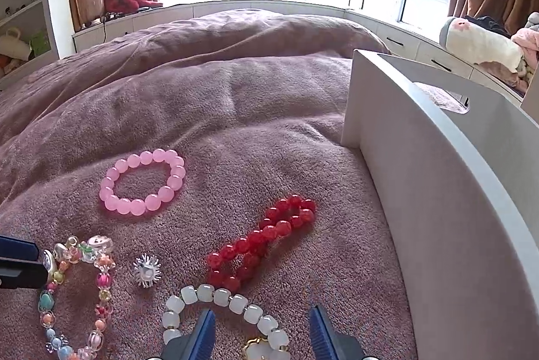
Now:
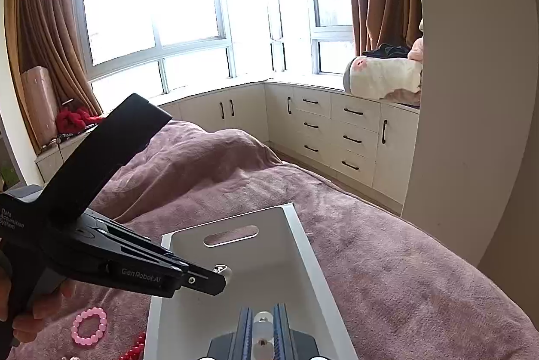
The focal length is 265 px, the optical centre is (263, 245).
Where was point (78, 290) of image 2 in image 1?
[127, 123]
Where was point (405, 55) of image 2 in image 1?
[507, 36]
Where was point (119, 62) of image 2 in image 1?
out of view
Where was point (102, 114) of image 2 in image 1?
[158, 1]
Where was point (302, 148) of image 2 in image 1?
hidden
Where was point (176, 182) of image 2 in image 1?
[295, 40]
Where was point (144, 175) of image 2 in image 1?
[249, 23]
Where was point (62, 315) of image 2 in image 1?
[85, 162]
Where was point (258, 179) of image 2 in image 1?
hidden
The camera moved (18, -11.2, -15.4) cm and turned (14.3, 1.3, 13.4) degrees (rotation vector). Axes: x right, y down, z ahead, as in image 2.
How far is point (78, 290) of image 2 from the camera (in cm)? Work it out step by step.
In image 1: (127, 123)
Lens distortion: too large to triangulate
Depth by eye ≈ 39.5 cm
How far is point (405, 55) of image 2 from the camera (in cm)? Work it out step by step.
In image 1: (507, 36)
Lens distortion: too large to triangulate
Depth by eye ≈ 90.6 cm
